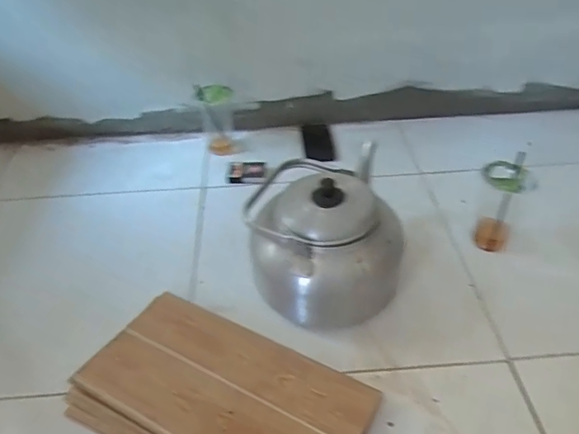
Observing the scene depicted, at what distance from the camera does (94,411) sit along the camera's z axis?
705 mm

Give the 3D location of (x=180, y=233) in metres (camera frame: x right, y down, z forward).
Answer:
(-0.347, 0.054, 1.567)

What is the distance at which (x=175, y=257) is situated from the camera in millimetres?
1585

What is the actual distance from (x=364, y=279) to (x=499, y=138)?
66.7cm

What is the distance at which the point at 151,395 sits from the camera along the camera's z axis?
72.8 cm

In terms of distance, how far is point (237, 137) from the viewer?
4.200ft

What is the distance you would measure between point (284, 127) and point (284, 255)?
63.7cm

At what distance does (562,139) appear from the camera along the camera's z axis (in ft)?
3.961

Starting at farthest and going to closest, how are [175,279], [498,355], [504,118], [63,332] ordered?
[175,279]
[63,332]
[504,118]
[498,355]

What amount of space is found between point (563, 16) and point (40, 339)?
1.619 m

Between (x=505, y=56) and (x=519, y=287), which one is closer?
(x=519, y=287)

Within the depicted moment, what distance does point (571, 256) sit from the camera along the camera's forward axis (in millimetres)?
905

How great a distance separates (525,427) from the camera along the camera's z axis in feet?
2.187

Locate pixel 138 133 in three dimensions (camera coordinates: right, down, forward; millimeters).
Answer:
(-413, -229, 1347)

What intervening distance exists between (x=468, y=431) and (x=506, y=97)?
0.941 meters

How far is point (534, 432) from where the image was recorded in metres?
0.660

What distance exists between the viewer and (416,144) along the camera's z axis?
121.7 centimetres

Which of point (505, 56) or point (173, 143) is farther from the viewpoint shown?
point (173, 143)

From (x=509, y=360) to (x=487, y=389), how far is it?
0.074 metres

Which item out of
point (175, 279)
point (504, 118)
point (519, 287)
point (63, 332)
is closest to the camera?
point (519, 287)

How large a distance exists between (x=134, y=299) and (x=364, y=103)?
0.913 metres

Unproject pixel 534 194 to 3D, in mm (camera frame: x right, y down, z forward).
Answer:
(518, -48, 1041)
